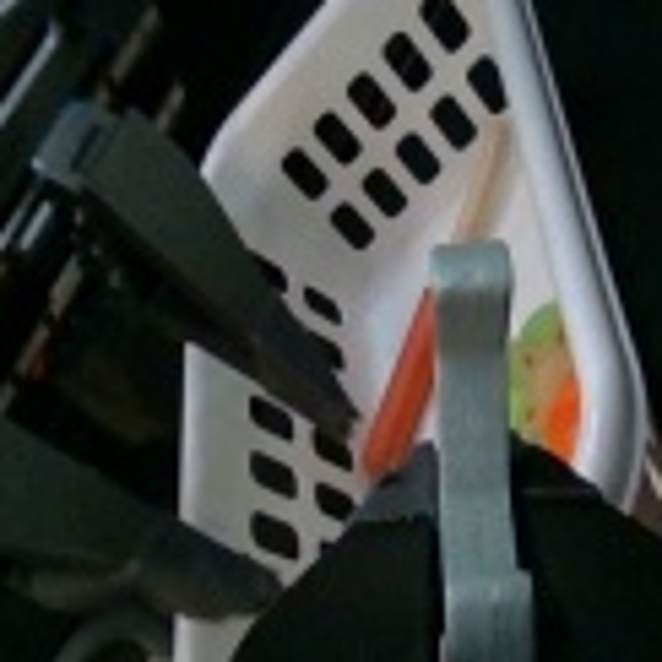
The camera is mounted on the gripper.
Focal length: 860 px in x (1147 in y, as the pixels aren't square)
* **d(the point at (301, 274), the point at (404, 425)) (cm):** 10.5
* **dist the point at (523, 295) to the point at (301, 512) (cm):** 13.6
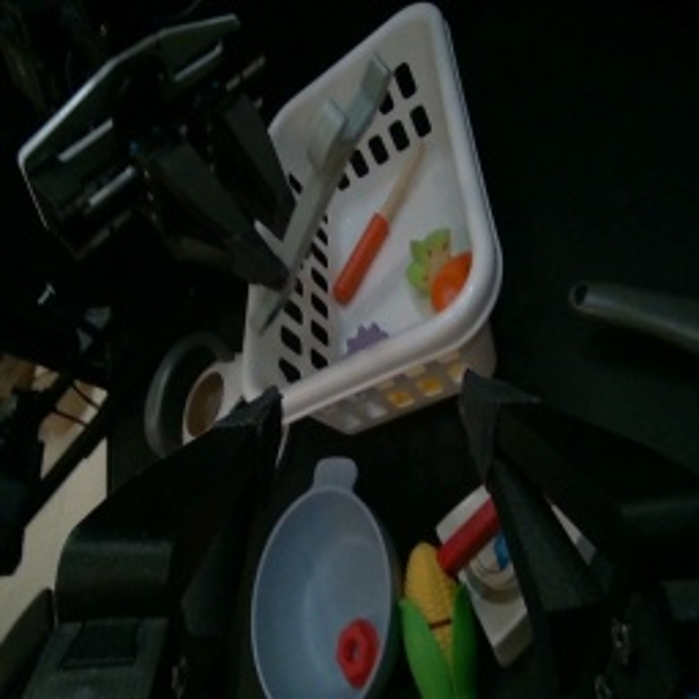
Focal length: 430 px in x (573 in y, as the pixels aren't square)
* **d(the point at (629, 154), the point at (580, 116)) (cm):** 6.2
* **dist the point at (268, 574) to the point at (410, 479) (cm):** 12.7
